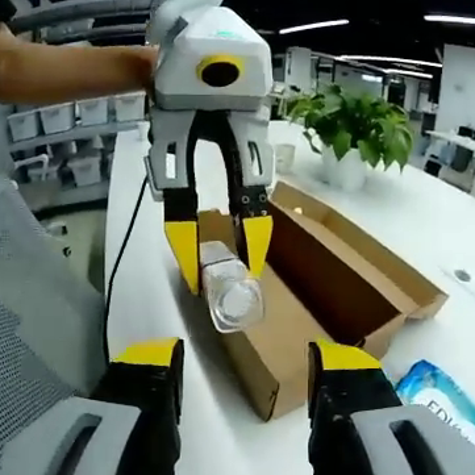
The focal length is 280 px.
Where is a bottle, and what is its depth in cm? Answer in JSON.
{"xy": [233, 291], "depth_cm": 13.6}
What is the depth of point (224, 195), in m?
0.693
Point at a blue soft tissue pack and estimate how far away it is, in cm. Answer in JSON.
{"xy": [425, 386], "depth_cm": 20.5}
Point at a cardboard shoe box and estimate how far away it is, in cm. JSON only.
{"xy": [334, 284], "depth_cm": 32.9}
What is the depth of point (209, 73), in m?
0.147
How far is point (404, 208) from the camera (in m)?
0.679
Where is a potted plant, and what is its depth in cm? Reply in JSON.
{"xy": [361, 129], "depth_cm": 64.9}
